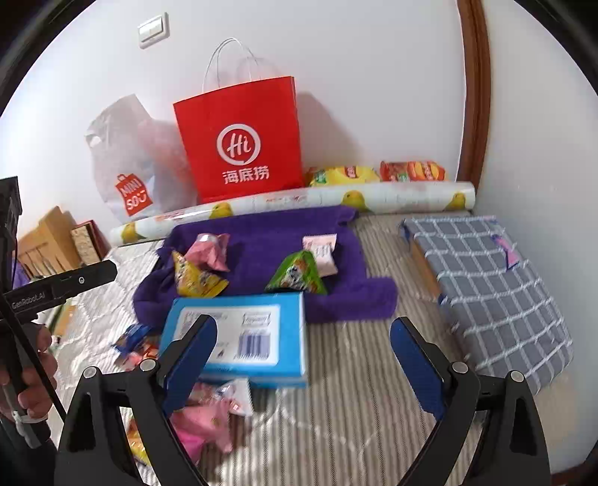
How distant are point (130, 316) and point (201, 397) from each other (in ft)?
0.727

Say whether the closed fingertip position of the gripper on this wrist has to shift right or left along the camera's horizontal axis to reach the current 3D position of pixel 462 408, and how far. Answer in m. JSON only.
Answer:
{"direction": "right", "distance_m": 0.047}

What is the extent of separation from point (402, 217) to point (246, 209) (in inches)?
12.14

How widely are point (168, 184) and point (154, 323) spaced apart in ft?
0.979

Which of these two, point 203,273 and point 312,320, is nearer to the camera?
point 312,320

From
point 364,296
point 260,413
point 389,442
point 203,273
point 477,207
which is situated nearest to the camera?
point 389,442

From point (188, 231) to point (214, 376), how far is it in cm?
31.2

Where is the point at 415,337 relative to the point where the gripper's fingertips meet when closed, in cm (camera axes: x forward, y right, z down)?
(-4.4, 4.6, -0.1)

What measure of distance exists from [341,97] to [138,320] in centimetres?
59.3

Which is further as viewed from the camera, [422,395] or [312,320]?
[312,320]

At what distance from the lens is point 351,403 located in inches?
7.76

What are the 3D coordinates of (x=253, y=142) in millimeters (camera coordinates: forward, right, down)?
(383, -94, -206)

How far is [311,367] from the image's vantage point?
234 millimetres

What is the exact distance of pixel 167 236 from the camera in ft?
1.434

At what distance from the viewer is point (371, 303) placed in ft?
0.853

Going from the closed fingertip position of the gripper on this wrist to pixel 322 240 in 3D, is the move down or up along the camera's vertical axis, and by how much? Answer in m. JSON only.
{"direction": "up", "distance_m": 0.059}

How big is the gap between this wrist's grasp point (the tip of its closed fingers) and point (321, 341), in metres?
0.146

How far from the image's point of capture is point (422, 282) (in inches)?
12.12

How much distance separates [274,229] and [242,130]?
19.6 centimetres

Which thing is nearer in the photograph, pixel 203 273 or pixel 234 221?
pixel 203 273

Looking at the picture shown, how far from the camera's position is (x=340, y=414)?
7.45 inches

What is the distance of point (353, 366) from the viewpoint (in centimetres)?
22.9

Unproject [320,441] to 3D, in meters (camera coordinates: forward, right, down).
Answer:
(0.169, 0.016, 0.181)

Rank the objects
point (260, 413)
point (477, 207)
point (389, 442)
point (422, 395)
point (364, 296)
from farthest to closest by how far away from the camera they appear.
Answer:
1. point (477, 207)
2. point (364, 296)
3. point (260, 413)
4. point (389, 442)
5. point (422, 395)

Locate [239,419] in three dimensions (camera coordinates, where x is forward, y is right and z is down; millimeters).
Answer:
(189, -68, 172)

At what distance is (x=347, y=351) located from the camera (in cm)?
24.4

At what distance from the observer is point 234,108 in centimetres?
33.6
